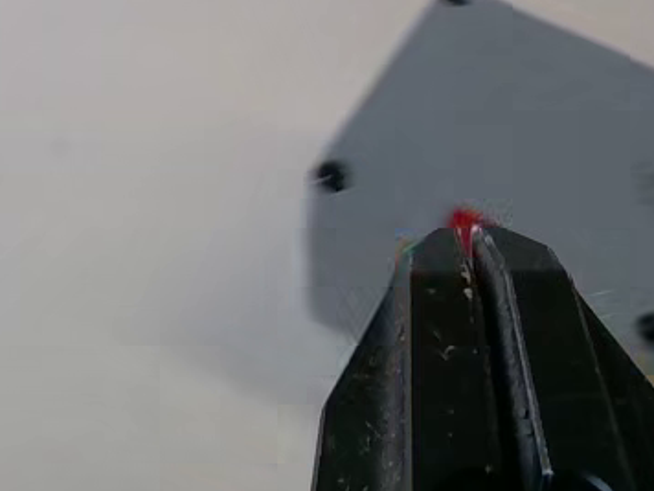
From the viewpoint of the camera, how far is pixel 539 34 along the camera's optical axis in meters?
0.164

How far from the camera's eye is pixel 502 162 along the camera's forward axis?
0.143 metres

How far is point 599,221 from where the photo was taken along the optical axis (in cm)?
14.3

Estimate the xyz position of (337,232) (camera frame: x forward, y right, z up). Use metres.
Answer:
(0.149, 0.002, 0.003)

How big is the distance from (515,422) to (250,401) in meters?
0.123

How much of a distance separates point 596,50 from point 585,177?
35 mm

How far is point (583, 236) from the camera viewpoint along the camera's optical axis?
0.134m

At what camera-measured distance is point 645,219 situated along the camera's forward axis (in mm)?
144

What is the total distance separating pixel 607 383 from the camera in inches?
2.53

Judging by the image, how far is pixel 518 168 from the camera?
0.467ft

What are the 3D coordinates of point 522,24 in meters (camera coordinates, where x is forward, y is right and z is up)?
(0.166, 0.047, 0.053)

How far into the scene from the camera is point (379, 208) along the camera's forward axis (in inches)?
5.70

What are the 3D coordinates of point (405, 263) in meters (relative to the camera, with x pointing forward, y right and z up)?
(0.078, 0.009, -0.002)

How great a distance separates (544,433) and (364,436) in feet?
0.049

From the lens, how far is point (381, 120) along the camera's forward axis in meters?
0.153
